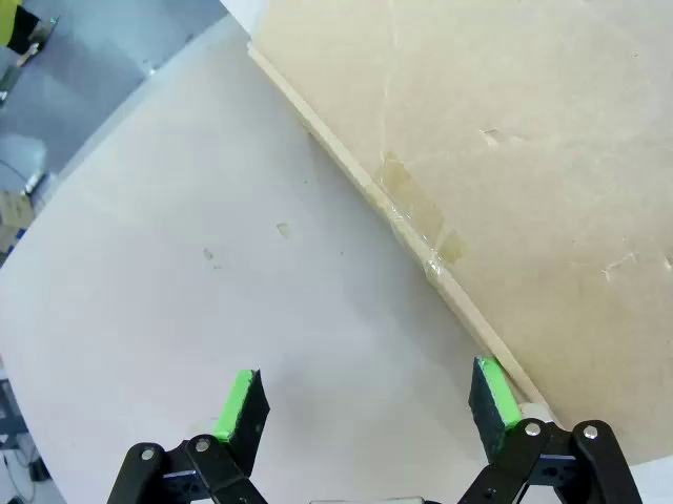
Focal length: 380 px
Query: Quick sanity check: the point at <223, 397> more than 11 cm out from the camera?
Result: Yes.
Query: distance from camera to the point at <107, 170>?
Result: I'd say 29.4 cm.
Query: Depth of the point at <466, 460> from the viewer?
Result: Approximately 21.5 cm.
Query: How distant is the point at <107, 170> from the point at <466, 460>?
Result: I'd say 36.6 cm.
